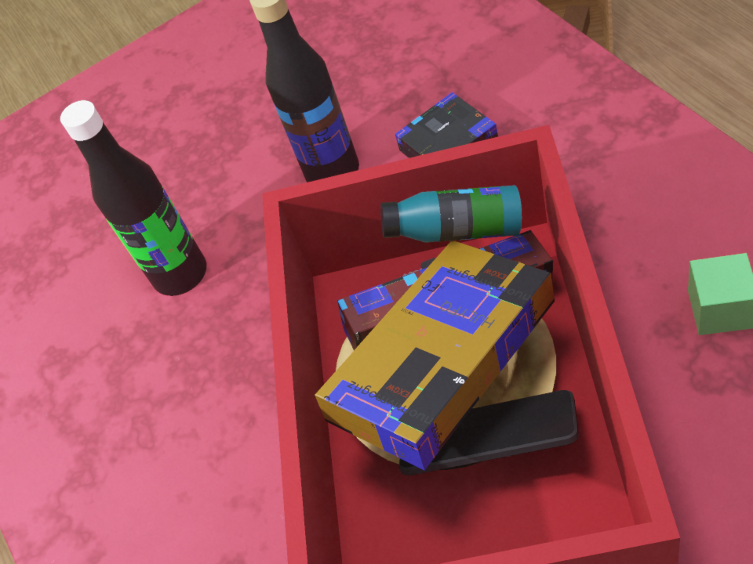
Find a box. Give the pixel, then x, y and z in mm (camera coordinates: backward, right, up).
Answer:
[436,352], at (-764, 46, -53)

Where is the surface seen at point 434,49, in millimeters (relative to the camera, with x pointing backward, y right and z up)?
(-1134, 66, 263)

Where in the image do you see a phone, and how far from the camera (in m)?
[507,431], 0.794 m

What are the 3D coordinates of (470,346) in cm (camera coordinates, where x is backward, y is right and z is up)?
(-76.0, 7.1, -4.9)

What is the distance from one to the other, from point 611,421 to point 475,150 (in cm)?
26.0

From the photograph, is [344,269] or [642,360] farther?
[344,269]

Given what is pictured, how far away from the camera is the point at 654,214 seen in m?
0.941

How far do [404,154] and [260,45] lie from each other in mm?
273

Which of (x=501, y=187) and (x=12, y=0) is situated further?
(x=12, y=0)

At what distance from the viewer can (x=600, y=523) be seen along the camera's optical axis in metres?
0.781

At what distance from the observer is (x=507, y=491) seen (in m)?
0.812

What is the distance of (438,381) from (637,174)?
1.171 feet

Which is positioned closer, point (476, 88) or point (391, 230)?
point (391, 230)

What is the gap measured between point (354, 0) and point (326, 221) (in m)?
0.413

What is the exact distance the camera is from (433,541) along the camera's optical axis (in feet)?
2.629

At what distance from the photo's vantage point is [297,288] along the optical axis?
886 millimetres

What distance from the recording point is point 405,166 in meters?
0.880

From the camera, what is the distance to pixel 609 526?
0.778m

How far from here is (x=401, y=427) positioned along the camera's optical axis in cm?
72.0
